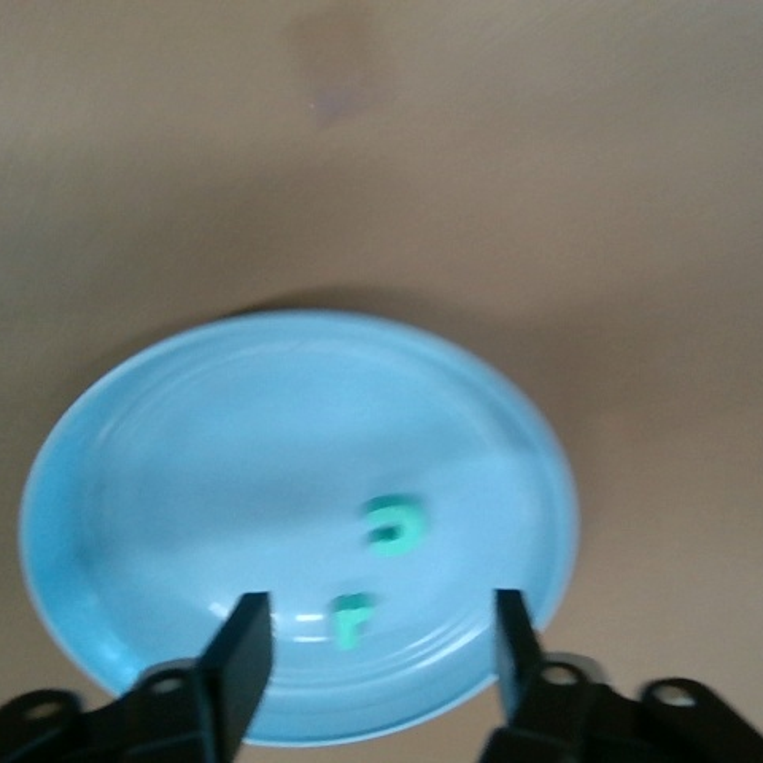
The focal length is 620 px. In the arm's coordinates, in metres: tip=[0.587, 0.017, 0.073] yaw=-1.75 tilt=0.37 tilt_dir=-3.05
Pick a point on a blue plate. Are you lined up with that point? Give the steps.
Blue plate: pixel (334, 461)
Where the gripper would land: (374, 465)
Gap right in the image ~ -0.015 m
Gap up in the image ~ 0.002 m
Image right, in the arm's axes = (cos(yaw), sin(yaw)) = (cos(-1.75), sin(-1.75)) = (-0.178, -0.984)
Image up, in the arm's axes = (-sin(yaw), cos(yaw)) = (0.984, -0.178)
Move = gap right * image right + gap up * image up = -0.015 * (-0.178, -0.984) + 0.002 * (0.984, -0.178) = (0.005, 0.014) m
New position = tip + move = (0.587, 0.017) + (0.005, 0.014) = (0.592, 0.031) m
Distance to move = sqrt(0.005**2 + 0.014**2) = 0.015 m
Lined up (within 0.02 m)? 0.015 < 0.02, so yes
